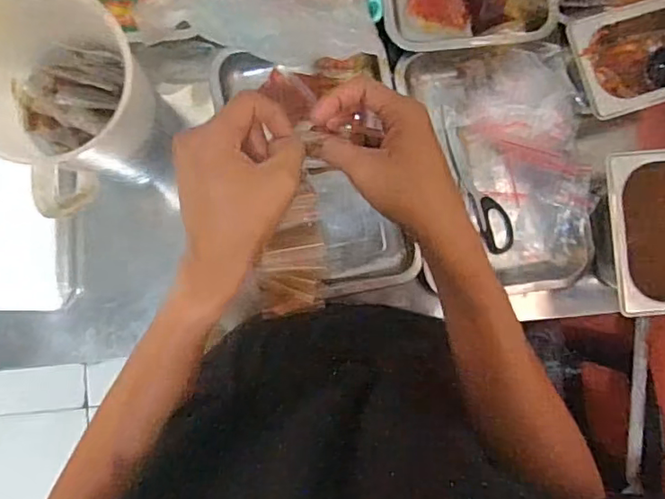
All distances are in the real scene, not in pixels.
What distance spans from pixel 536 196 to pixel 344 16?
0.306m

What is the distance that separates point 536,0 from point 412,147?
0.391 metres

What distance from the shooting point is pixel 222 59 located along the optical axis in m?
0.627

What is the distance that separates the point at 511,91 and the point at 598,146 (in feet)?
0.451

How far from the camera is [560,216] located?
652 millimetres

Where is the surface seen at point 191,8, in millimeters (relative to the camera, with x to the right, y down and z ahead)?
(-133, -231, 536)

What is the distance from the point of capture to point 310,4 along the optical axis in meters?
0.550

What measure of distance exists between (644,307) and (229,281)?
468mm

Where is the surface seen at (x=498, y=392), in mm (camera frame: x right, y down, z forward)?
(115, 98, 378)

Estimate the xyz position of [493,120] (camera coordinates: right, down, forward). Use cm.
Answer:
(19.6, -15.6, 65.9)

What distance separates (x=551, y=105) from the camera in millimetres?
636

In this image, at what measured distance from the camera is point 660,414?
2.642 feet

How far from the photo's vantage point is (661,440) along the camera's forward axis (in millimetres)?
802

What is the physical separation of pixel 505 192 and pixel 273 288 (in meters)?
0.302

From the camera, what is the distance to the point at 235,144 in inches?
14.25

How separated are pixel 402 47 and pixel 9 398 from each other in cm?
137.7

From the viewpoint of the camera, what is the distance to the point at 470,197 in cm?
67.0

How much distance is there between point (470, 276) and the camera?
37.9 centimetres
